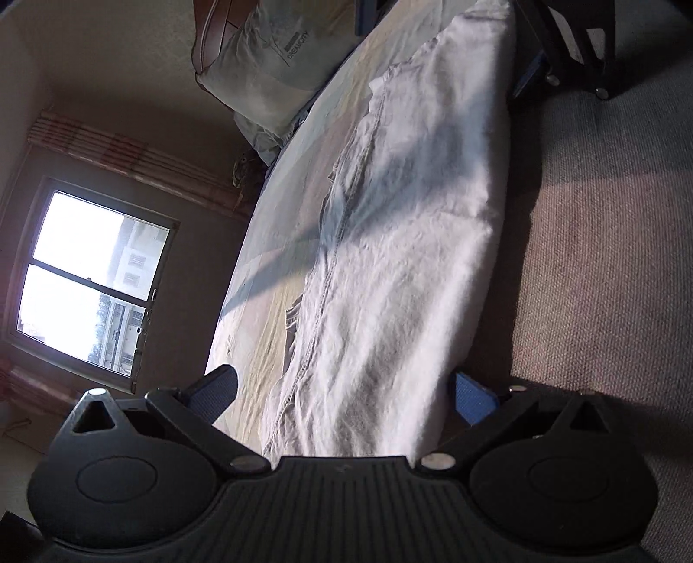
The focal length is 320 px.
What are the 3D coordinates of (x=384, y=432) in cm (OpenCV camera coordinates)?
(2.2, 7.8, 16.8)

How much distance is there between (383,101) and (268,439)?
388 mm

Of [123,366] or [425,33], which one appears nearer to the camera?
[425,33]

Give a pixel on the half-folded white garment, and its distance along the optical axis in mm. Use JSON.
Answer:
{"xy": [403, 260], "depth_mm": 203}

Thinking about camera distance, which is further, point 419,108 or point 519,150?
point 419,108

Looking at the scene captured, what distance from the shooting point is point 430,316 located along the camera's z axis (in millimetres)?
164

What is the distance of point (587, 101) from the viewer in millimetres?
102

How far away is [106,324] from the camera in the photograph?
2017 millimetres

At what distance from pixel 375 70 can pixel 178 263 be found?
2.139 metres

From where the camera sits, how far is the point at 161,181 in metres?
1.949

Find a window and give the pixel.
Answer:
[87,277]

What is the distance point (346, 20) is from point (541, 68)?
69.4 centimetres

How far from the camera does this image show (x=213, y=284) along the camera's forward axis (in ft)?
7.309

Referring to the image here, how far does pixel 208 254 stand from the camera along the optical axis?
87.26 inches

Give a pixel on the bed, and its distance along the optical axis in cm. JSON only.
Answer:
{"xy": [607, 260], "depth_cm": 8.9}

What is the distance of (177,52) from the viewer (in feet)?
3.766

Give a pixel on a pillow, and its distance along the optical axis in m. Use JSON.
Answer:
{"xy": [264, 56], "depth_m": 0.697}

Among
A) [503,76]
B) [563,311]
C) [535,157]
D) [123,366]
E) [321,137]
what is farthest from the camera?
[123,366]

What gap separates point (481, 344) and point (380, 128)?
256mm

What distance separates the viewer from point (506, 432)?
68 mm

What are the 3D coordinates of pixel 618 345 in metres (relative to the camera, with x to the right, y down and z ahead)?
(0.091, 0.018, 0.077)
